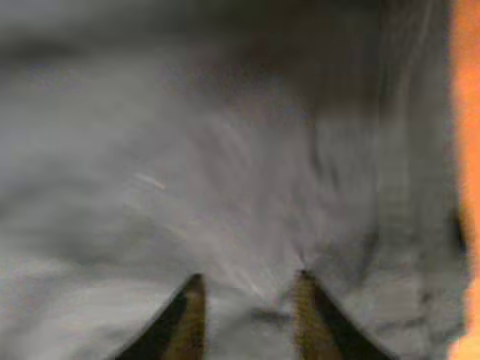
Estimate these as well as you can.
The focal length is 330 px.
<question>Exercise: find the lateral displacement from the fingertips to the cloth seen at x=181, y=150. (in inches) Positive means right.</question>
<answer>-1.3</answer>
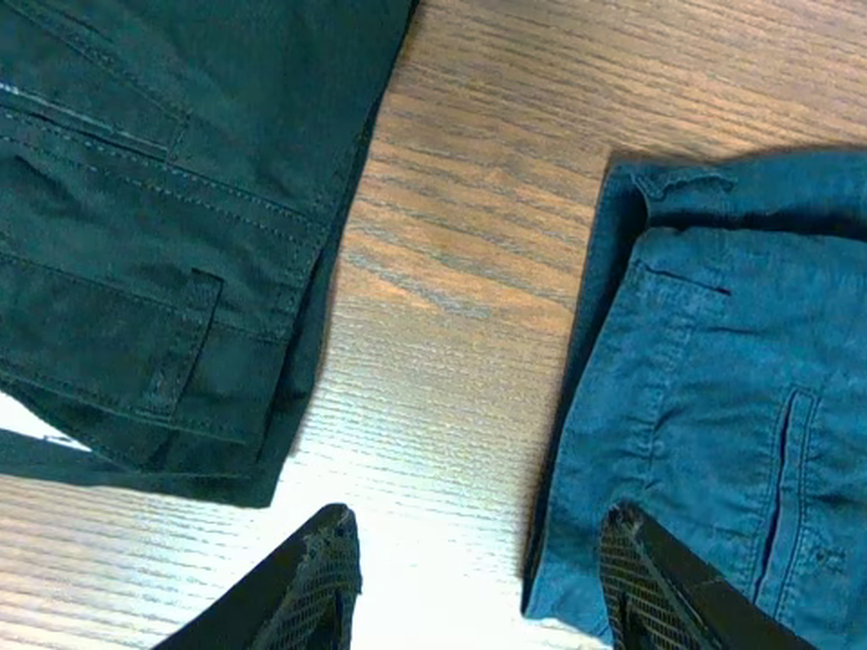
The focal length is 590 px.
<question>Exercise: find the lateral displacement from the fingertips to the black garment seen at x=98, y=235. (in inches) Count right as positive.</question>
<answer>-5.1</answer>
